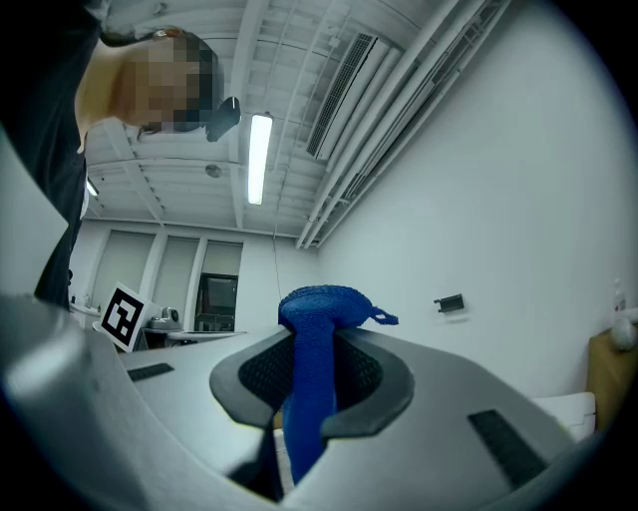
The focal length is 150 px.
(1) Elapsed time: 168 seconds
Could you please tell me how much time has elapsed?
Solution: The elapsed time is 168 seconds.
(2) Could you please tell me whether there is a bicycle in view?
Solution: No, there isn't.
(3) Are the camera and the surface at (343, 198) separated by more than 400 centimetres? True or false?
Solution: False.
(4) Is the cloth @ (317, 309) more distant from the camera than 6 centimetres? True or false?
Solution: True.
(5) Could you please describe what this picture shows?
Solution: A gripper holds a blue fabric item in a white-walled room with exposed ceiling pipes, while a person with a blurred face leans in at the upper left.
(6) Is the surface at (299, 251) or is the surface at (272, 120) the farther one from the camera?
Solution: The surface at (299, 251).
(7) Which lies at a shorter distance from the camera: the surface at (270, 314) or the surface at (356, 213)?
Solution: The surface at (356, 213).
